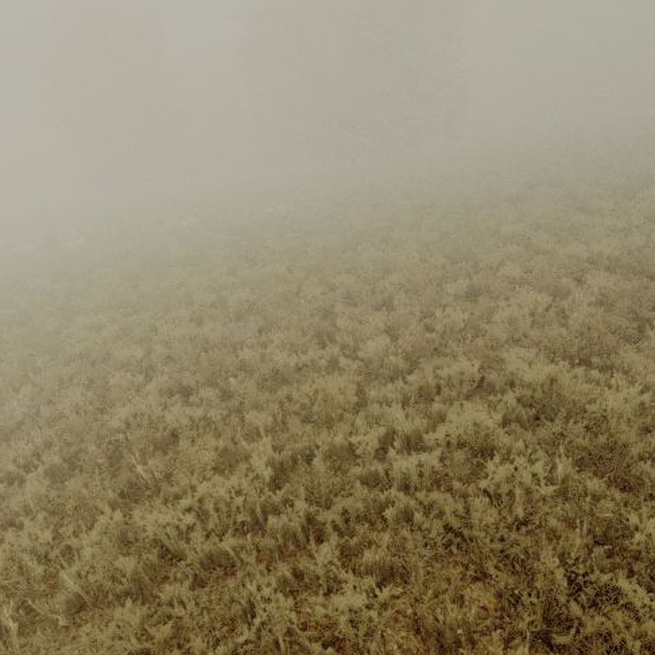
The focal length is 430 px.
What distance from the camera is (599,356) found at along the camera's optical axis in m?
6.34

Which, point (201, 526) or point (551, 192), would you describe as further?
point (551, 192)

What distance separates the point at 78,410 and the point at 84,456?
125 centimetres

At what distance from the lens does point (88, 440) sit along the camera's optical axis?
5635 mm

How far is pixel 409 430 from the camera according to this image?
16.8 ft

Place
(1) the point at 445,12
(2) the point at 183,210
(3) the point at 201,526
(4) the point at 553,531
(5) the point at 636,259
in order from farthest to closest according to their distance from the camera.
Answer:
(1) the point at 445,12, (2) the point at 183,210, (5) the point at 636,259, (3) the point at 201,526, (4) the point at 553,531

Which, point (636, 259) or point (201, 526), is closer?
point (201, 526)

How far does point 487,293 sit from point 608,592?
18.6ft

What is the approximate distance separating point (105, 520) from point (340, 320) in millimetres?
4963

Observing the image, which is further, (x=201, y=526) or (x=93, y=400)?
(x=93, y=400)

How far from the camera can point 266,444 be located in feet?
17.2

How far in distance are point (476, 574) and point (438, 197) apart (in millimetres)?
17242

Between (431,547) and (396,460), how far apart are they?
38.1 inches

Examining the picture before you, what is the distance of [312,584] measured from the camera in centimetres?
369

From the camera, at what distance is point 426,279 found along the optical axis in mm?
9296

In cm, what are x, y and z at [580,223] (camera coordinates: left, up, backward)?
(-700, 292, -1228)

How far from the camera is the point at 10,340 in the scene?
32.3 feet

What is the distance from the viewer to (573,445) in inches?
181

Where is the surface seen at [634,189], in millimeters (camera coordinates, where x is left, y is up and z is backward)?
(-9965, 4529, -14468)

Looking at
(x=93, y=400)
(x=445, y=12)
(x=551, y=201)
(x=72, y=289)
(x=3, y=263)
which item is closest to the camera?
(x=93, y=400)

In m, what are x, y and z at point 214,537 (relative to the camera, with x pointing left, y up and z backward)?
(1.16, -2.14, -4.44)
